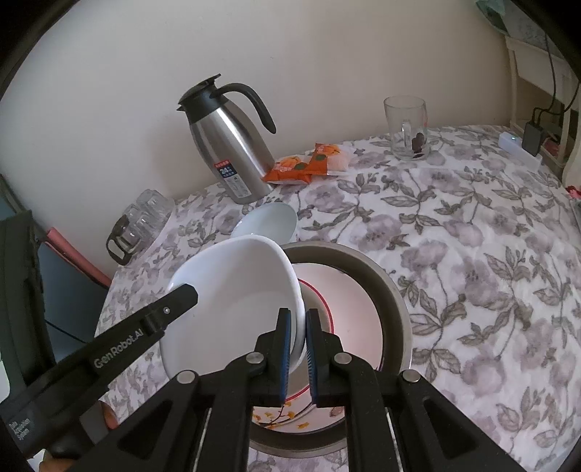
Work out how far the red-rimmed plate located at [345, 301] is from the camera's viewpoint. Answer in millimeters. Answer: 214 mm
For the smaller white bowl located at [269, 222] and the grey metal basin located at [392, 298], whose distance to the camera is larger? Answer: The smaller white bowl
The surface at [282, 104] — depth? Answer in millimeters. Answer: 437 mm
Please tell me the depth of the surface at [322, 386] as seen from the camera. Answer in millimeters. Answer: 68 mm
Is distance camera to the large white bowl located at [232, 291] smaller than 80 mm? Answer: No
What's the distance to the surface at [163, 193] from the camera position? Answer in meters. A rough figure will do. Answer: 0.65 m
